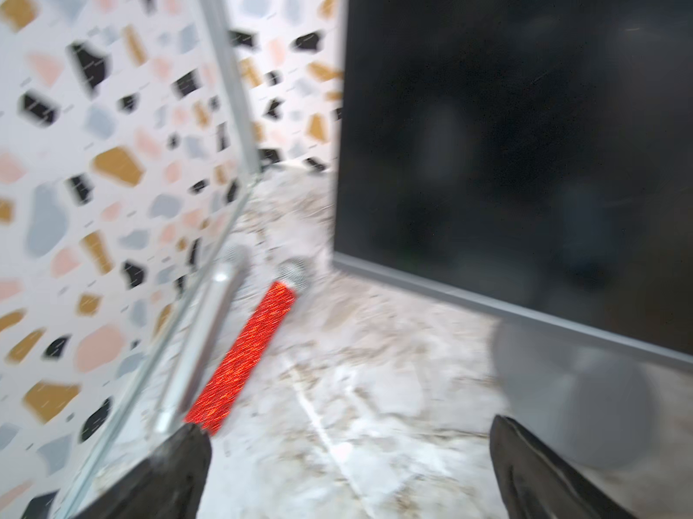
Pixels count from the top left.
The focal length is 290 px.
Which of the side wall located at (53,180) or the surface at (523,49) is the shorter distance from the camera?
The surface at (523,49).
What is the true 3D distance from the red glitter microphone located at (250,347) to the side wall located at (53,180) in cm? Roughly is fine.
Around 25 centimetres.
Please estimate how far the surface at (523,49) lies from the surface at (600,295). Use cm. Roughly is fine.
It's about 14 centimetres.
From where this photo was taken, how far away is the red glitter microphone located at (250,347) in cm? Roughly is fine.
Depth: 35 centimetres.
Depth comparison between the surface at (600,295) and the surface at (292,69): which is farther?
The surface at (292,69), it's more distant.
